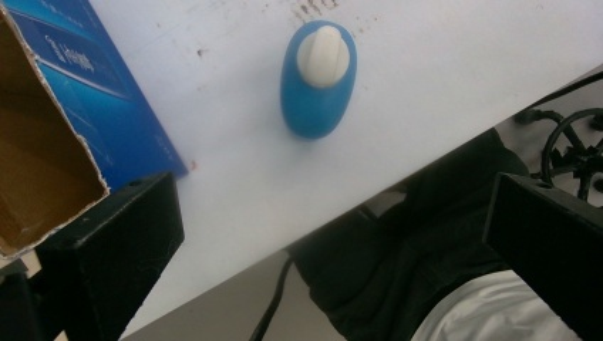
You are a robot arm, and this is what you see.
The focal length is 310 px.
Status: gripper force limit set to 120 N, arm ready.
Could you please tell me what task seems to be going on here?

A gripper appears to be approaching a blue object with a white knob-like top on a white table.

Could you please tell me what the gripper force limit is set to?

120 N

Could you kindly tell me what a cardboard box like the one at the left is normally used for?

Storing or packaging items

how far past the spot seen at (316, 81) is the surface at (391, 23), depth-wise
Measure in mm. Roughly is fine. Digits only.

179

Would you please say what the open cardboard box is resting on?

The white table

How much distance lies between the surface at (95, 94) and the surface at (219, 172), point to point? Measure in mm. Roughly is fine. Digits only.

156

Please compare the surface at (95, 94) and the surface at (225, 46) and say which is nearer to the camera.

surface at (95, 94)

